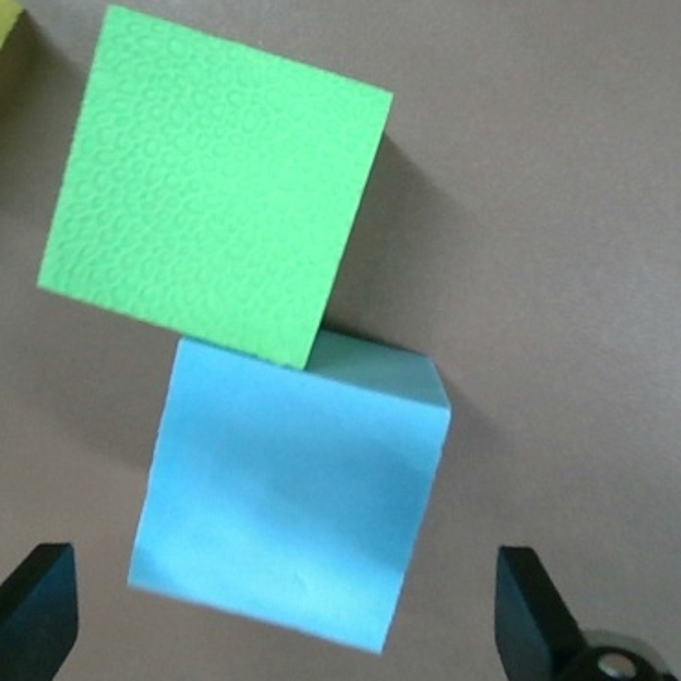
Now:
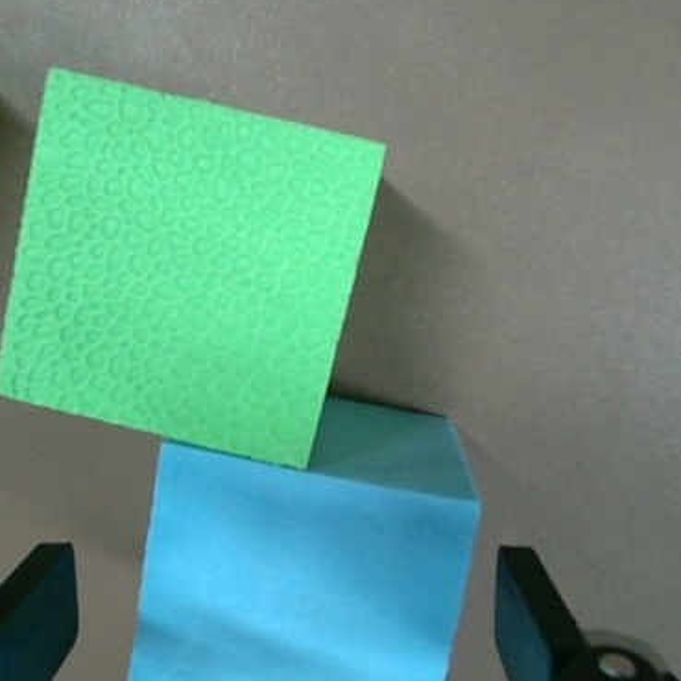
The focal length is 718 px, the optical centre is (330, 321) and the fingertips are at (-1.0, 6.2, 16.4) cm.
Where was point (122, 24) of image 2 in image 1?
out of view
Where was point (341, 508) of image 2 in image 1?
[330, 408]
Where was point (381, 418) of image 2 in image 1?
[370, 348]
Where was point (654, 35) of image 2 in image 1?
[638, 26]
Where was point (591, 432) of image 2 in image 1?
[556, 380]
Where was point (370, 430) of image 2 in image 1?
[360, 355]
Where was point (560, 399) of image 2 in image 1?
[530, 347]
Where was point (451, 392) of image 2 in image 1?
[433, 334]
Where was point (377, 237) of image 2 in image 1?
[378, 188]
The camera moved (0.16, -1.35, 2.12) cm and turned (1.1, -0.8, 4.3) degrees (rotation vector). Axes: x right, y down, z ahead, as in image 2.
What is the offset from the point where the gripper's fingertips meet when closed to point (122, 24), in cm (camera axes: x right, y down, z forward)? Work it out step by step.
Same point in image 1: out of view, so can't triangulate
Depth: about 18.3 cm
Right of the camera = (x - centre x) * depth / focal length = (122 - 330) * 18.3 / 718 = -5.3 cm
Down from the camera = (y - centre y) * depth / focal length = (24 - 321) * 18.3 / 718 = -7.6 cm
From the fingertips = (right, down, depth) - fingertips = (-5.3, -7.6, 18.3) - (-1.0, 6.2, 16.4) = (-4.3, -13.8, 1.9) cm
Would closing now pinch that exact spot? no
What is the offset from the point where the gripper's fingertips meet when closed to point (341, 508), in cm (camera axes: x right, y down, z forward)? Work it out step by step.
Same point in image 1: (330, 408)
Lens distortion: small
Corrected for the turn = (330, 408) rotated by (-1.1, 0.8, -4.3) degrees = (347, 421)
Parallax in y = 421 - 508 = -87 px
Pixels from centre = 421 - 321 = 100 px
Depth = (focal length * move down - pixels from centre * move ahead) / parallax = (718 * (-1.35) - 100 * 2.12) / (-87) = (-969.3 - 212) / (-87) = -1181.3 / (-87) = 13.6 cm
Right of the camera = (x - centre x) * depth / focal length = (341 - 330) * 13.6 / 718 = 0.2 cm
Down from the camera = (y - centre y) * depth / focal length = (508 - 321) * 13.6 / 718 = 3.5 cm
From the fingertips = (right, down, depth) - fingertips = (0.2, 3.5, 13.6) - (-1.0, 6.2, 16.4) = (1.2, -2.7, -2.8) cm
Would closing now pinch that exact spot? no
